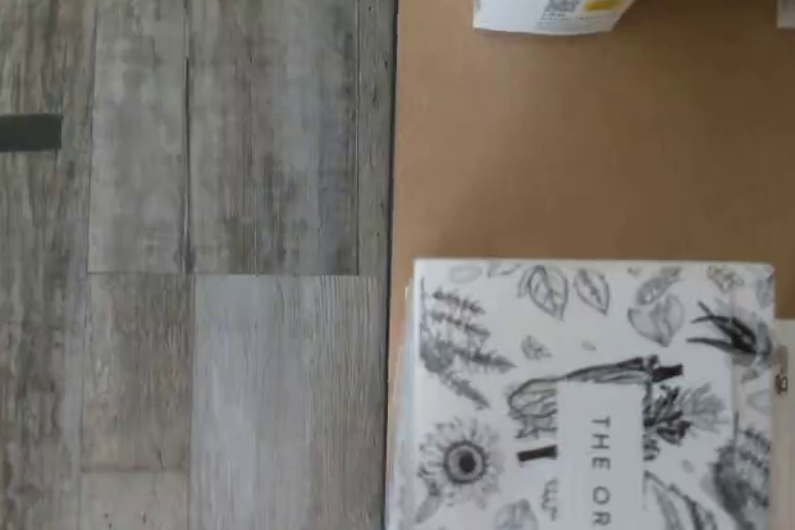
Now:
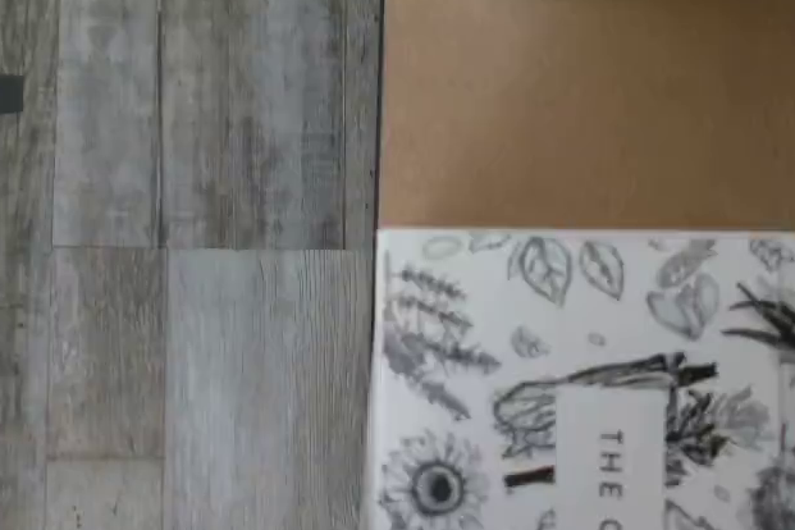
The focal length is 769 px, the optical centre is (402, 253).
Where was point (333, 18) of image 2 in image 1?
[347, 64]
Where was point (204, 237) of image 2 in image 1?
[228, 264]
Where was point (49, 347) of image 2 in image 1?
[84, 366]
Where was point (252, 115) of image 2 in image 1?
[273, 153]
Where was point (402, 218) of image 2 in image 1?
[417, 247]
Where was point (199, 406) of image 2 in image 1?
[223, 421]
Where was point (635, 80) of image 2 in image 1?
[622, 123]
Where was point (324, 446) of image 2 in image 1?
[339, 457]
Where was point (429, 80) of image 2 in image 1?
[439, 123]
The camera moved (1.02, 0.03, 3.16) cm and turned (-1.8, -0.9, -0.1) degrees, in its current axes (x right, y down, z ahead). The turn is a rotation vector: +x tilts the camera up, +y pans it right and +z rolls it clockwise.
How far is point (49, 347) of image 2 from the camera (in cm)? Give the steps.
In image 1: (84, 366)
Lens distortion: small
Corrected for the turn = (84, 366) rotated by (1.8, 0.9, 0.1) degrees = (99, 340)
Disparity in x = 99 - 49 = 50 px
Pixels from centre = 99 - 402 = -303 px
Depth = (focal length · move right - pixels from centre · move ahead) / disparity = (769 · 1.02 - (-303) · 3.16) / 50 = (784.38 - (-957.48)) / 50 = 1741.86 / 50 = 34.8 cm
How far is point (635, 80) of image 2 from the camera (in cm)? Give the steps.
In image 1: (622, 123)
Lens distortion: small
Corrected for the turn = (622, 123) rotated by (1.8, 0.9, 0.1) degrees = (637, 98)
Disparity in y = 98 - 80 = 18 px
Pixels from centre = 98 - 253 = -155 px
Depth = (focal length · move down - pixels from centre · move ahead) / disparity = (769 · 0.03 - (-155) · 3.16) / 18 = (23.07 - (-489.8)) / 18 = 512.87 / 18 = 28.5 cm
